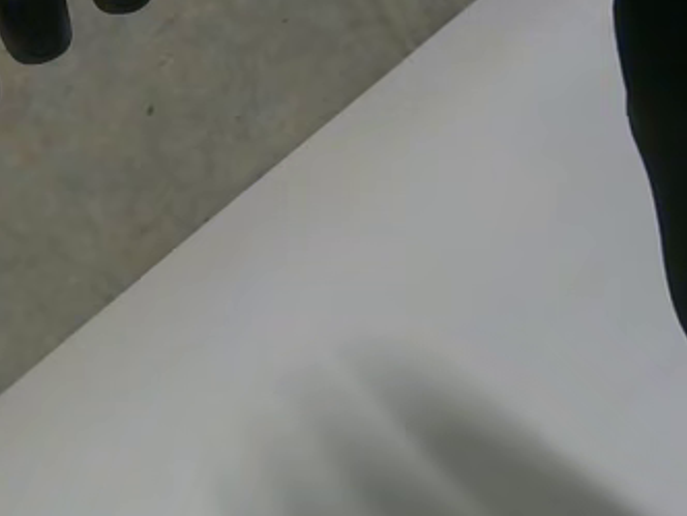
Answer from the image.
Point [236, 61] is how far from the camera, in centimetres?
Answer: roughly 65.9 cm
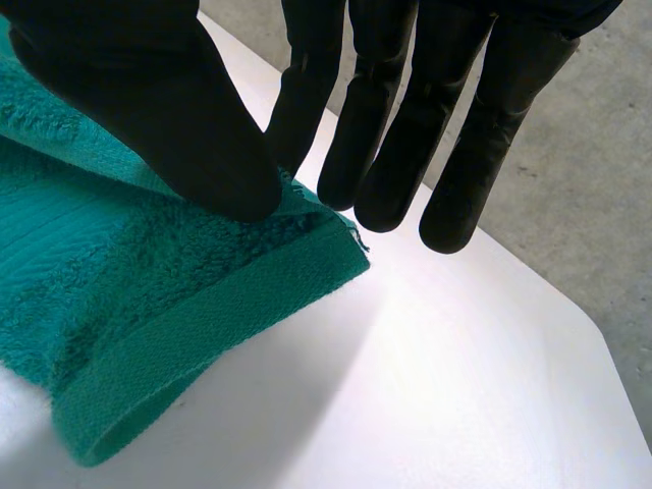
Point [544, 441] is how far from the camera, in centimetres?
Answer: roughly 28.9 cm
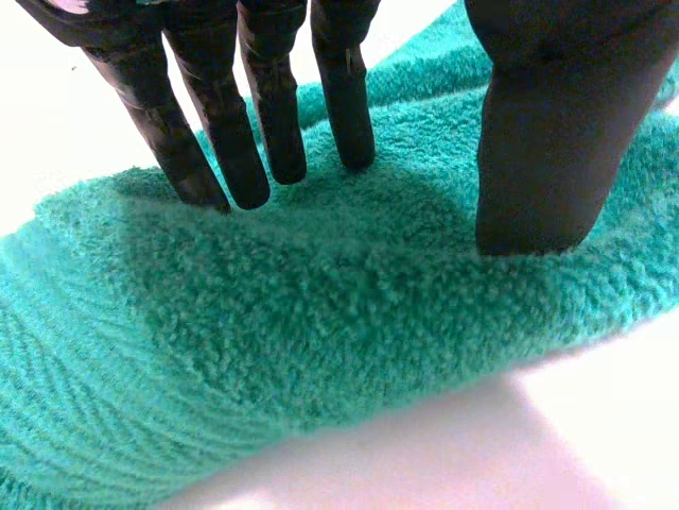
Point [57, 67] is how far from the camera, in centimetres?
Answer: roughly 50.0 cm
